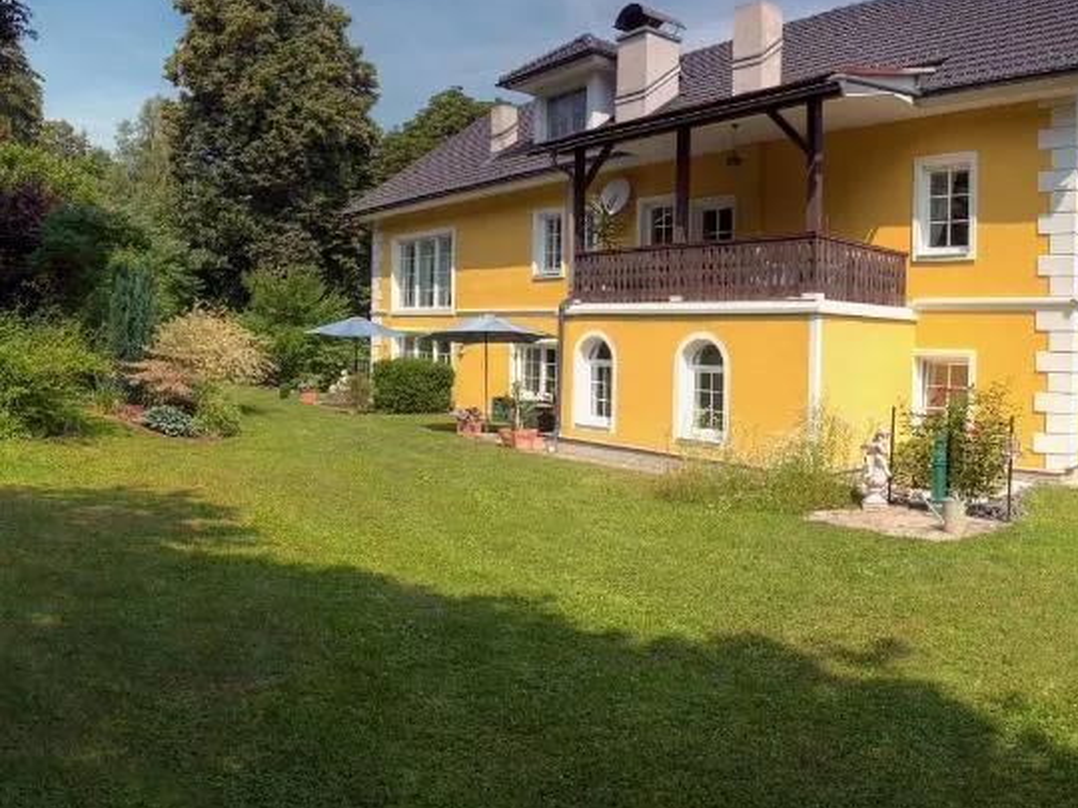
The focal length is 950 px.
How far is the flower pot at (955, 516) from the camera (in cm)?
978.9
